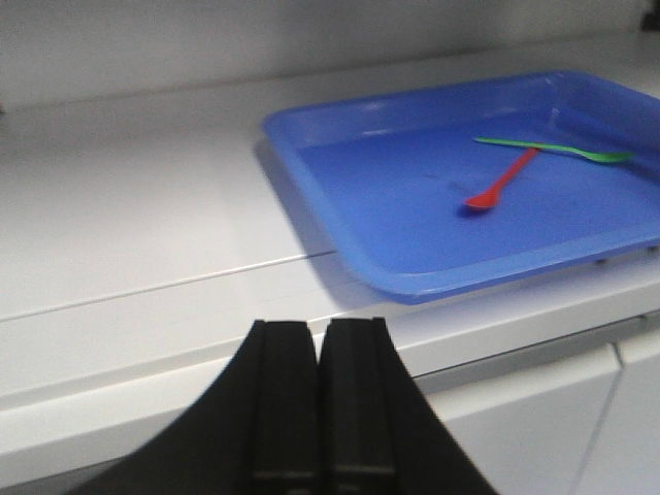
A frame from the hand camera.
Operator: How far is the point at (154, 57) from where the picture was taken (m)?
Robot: Around 0.566 m.
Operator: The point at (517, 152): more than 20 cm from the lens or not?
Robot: yep
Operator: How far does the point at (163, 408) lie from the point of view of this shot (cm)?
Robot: Somewhere near 23.2 cm.
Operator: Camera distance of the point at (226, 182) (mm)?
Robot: Around 399 mm.
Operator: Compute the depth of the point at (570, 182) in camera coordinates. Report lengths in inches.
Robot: I'd say 14.9 in.
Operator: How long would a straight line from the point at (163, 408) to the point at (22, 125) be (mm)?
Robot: Approximately 408 mm.
